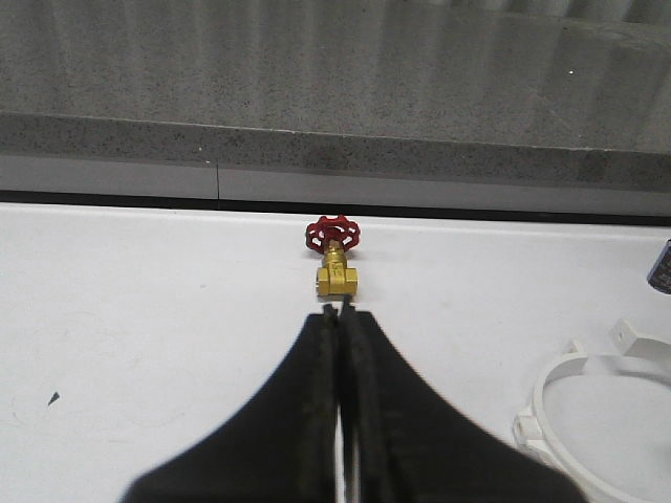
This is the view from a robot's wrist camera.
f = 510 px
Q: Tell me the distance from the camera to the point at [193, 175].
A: 52.5 cm
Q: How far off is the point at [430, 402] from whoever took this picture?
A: 7.9 cm
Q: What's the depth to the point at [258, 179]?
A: 53.4 cm
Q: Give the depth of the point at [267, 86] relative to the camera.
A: 57.9 cm
